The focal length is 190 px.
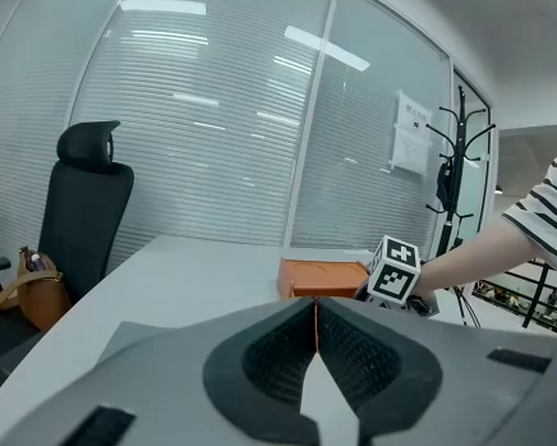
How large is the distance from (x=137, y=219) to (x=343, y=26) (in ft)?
4.672

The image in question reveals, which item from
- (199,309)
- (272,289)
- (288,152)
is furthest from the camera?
(288,152)

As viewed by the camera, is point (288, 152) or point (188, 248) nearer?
point (188, 248)

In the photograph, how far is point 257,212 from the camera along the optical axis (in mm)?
860

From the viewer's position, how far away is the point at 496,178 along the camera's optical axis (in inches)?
49.79

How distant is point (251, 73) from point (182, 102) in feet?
1.055

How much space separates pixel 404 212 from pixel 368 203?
11.81 inches

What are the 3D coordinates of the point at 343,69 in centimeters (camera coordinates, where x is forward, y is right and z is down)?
(78.2, 30.6, -79.9)

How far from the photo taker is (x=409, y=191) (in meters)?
1.009

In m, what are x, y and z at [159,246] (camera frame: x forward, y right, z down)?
(0.672, -0.434, 0.088)

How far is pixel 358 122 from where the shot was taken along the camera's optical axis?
0.858 m

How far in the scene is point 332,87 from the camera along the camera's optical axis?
797mm

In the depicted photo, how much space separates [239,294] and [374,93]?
3.749 feet

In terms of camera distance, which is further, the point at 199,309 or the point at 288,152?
the point at 288,152

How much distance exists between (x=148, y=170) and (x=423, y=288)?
968 millimetres

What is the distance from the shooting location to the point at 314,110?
2.657ft

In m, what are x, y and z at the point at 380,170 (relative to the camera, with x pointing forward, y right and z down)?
(0.939, 0.555, -0.288)

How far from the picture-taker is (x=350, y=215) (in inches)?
37.59

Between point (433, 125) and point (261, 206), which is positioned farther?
point (433, 125)

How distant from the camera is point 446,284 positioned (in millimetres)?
234

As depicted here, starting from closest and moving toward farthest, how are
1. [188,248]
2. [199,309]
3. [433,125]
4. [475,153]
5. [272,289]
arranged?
[199,309] → [272,289] → [188,248] → [433,125] → [475,153]

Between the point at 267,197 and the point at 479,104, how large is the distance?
94.24 inches

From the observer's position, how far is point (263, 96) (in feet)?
2.473
